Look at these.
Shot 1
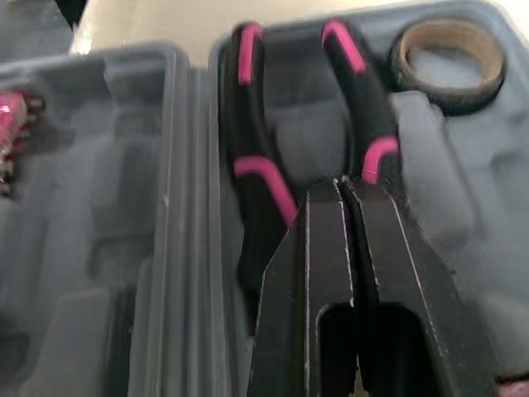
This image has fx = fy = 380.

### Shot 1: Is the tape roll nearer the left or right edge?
right

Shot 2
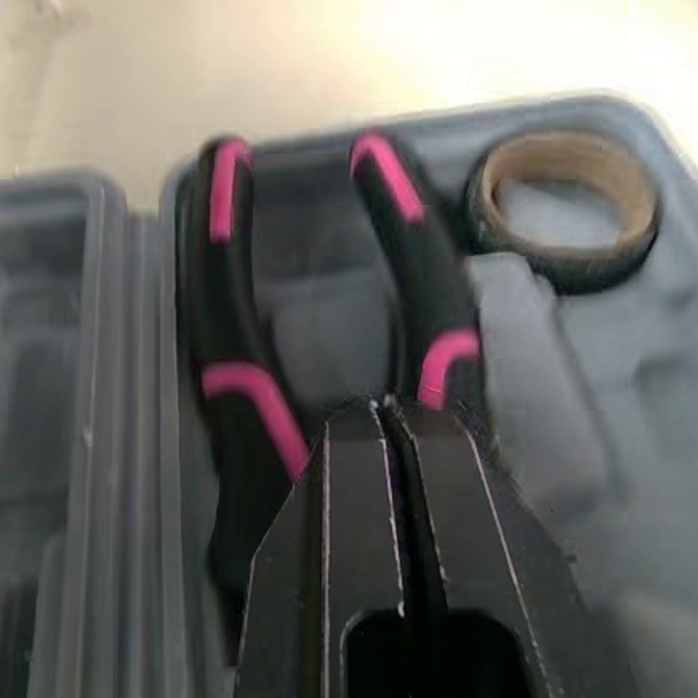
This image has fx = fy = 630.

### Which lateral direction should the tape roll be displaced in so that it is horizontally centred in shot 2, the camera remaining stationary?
left

